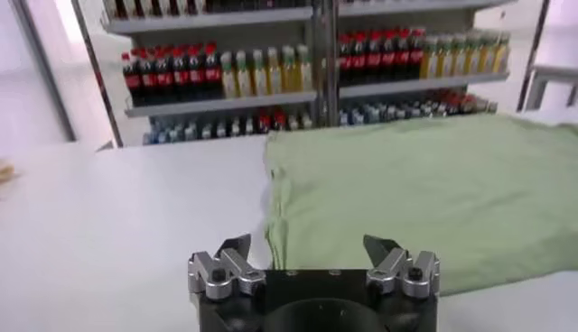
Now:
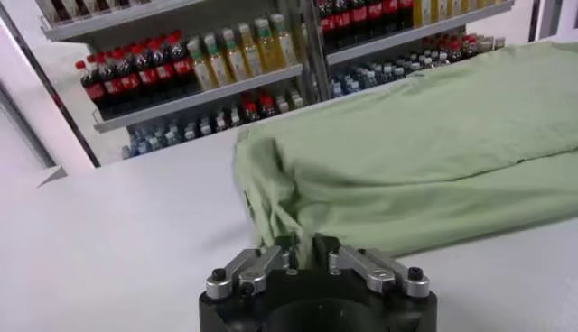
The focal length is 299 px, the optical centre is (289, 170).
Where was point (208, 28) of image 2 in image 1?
[240, 46]
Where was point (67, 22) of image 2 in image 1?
[123, 19]
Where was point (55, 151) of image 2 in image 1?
[78, 127]
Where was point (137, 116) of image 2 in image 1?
[164, 110]
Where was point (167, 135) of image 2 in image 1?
[186, 131]
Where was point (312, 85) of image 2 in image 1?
[323, 111]
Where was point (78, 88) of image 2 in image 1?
[118, 76]
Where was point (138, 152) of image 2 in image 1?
[157, 140]
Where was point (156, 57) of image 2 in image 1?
[192, 62]
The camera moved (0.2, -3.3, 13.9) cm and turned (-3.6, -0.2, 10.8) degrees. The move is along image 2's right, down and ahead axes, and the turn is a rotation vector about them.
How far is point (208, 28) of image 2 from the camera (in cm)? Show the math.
Match in image 1: (240, 46)
Lens distortion: small
Without the rotation = (240, 46) rotated by (3.6, 0.2, -10.8) degrees = (215, 35)
Shift in x = 215 - 208 = 7 px, too small to triangulate
Depth by eye ≈ 142.3 cm
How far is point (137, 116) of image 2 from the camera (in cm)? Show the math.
Match in image 1: (164, 110)
Lens distortion: small
Without the rotation = (164, 110) rotated by (3.6, 0.2, -10.8) degrees = (153, 115)
Shift in x = 153 - 137 = 16 px
Pixels from centre = 153 - 289 = -136 px
Depth = (focal length * move right - pixels from centre * move ahead) / shift = (299 * 0.2 - (-136) * 13.9) / 16 = (59.8 - (-1890.4)) / 16 = 1950.2 / 16 = 121.9 cm
